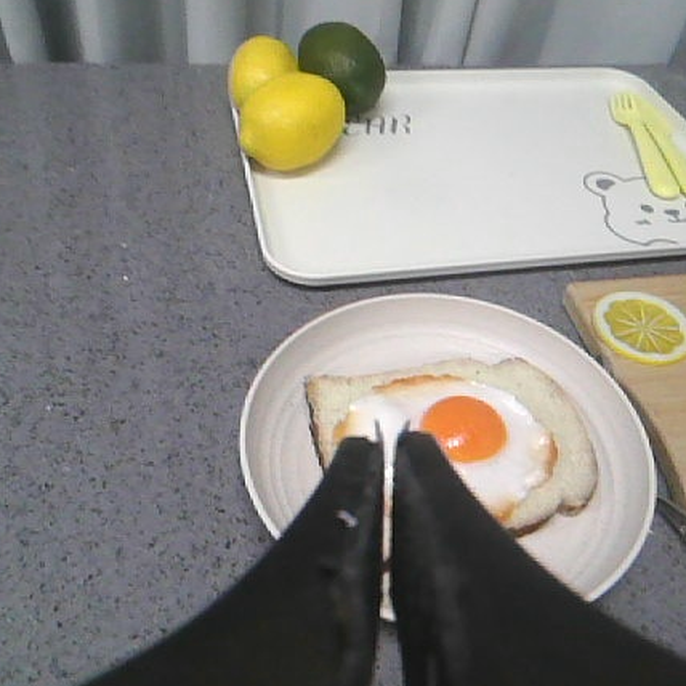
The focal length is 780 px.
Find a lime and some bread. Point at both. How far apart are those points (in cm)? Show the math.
Lime: at (337, 50), depth ≈ 59.5 cm
Bread: at (564, 494), depth ≈ 37.1 cm
Gap across the image ≈ 30.6 cm
Depth gap = 59.5 − 37.1 = 22.4 cm
Total distance = √(gap across the image² + depth gap²) = √(30.6² + 22.4²) = 37.9 cm
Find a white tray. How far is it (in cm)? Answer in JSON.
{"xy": [504, 169], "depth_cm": 61.5}
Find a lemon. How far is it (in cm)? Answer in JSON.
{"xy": [643, 326], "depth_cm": 46.9}
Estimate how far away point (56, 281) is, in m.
0.463
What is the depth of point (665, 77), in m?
0.764
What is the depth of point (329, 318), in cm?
42.7
